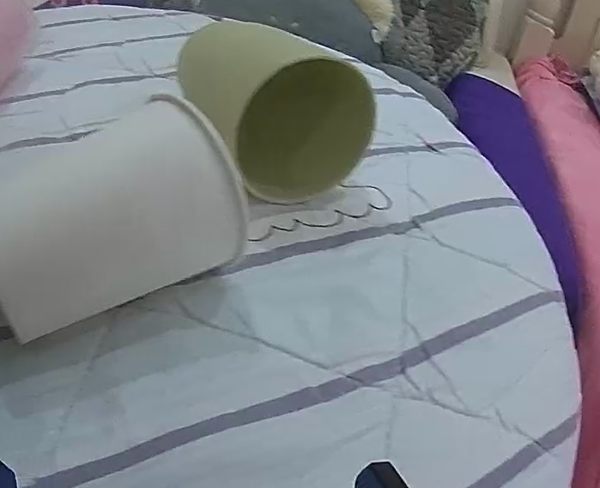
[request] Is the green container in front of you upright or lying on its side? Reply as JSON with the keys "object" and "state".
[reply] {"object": "green container", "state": "lying on its side"}
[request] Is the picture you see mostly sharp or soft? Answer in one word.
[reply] Soft
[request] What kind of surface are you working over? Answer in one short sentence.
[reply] It is a rounded surface covered in white fabric with greyish-purple stripes.
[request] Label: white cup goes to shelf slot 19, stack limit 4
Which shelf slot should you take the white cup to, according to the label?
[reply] Shelf slot 19
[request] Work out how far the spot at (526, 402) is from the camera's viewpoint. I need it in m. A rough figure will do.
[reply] 0.20
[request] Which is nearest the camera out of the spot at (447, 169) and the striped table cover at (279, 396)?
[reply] striped table cover at (279, 396)
